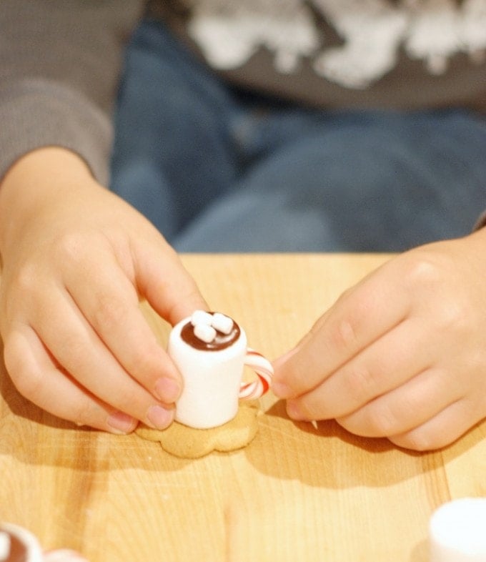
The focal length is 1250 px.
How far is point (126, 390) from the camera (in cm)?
48.0
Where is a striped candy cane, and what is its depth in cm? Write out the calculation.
Location: (261, 373)
Endpoints: (252, 399), (260, 353)
Apparent size = √((260 − 252)² + (399 − 353)²) = 47 px
Actual size ≈ 1.8 cm
Distance from the camera = focal length × actual size ÷ apparent size = 1250 × 1.8 ÷ 47 = 47.9 cm
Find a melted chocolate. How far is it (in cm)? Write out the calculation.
Location: (214, 343)
Endpoints: (181, 337), (237, 338)
Apparent size = √((237 − 181)² + (338 − 337)²) = 56 px
Actual size ≈ 2.1 cm
Distance from the camera = focal length × actual size ÷ apparent size = 1250 × 2.1 ÷ 56 = 46.9 cm
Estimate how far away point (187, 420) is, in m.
0.488
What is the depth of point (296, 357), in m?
0.488
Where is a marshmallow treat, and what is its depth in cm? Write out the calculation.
Location: (214, 369)
Endpoints: (208, 313), (219, 425)
Apparent size = √((219 − 208)² + (425 − 313)²) = 113 px
Actual size ≈ 4.2 cm
Distance from the camera = focal length × actual size ÷ apparent size = 1250 × 4.2 ÷ 113 = 46.5 cm
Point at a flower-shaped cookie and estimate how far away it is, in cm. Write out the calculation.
Location: (206, 437)
Endpoints: (136, 434), (256, 427)
Apparent size = √((256 − 136)² + (434 − 427)²) = 120 px
Actual size ≈ 4.7 cm
Distance from the camera = focal length × actual size ÷ apparent size = 1250 × 4.7 ÷ 120 = 49.0 cm
